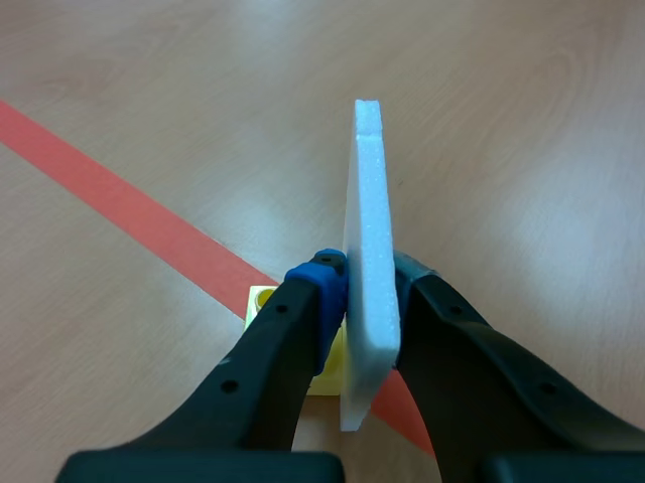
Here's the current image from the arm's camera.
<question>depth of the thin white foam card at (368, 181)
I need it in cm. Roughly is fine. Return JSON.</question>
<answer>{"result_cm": 10}</answer>
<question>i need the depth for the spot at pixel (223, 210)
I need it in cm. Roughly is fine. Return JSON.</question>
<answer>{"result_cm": 17}</answer>
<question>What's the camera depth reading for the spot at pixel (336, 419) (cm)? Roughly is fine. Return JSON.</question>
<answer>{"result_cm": 13}</answer>
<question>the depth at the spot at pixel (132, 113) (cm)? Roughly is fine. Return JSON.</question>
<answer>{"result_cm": 21}</answer>
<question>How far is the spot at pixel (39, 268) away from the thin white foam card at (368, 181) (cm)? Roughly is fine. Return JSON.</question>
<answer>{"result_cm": 14}</answer>
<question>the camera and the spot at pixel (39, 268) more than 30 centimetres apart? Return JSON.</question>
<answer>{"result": false}</answer>
